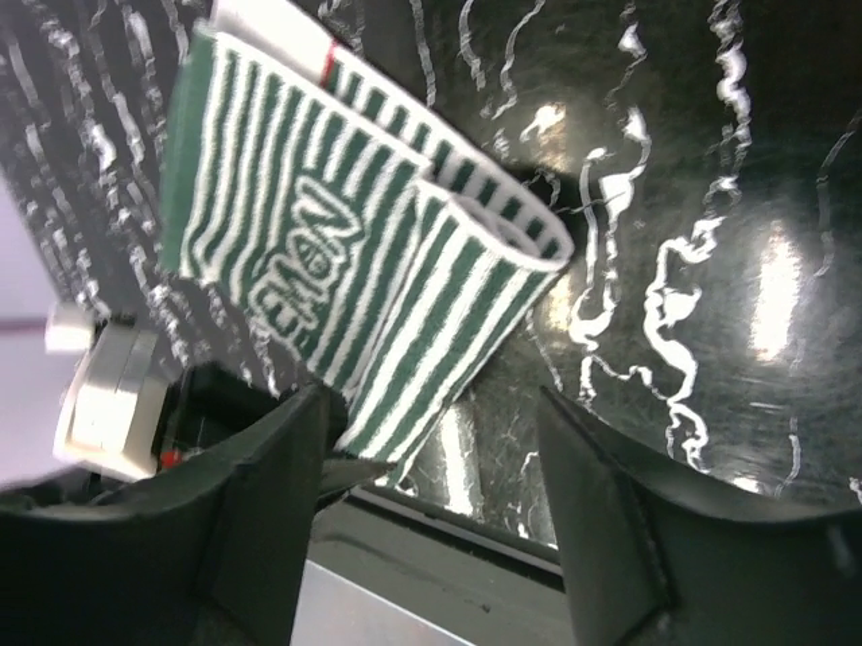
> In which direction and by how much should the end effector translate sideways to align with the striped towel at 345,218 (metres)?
I need to move sideways to line up with the striped towel at 345,218, and the move is 0.053 metres to the left.
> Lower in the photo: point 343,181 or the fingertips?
In the photo, the fingertips appear lower than point 343,181.
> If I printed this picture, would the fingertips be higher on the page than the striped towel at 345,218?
No.
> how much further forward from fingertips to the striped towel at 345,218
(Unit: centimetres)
The striped towel at 345,218 lies ahead of the gripper tips, along the gripper axis, by 17.5 centimetres.
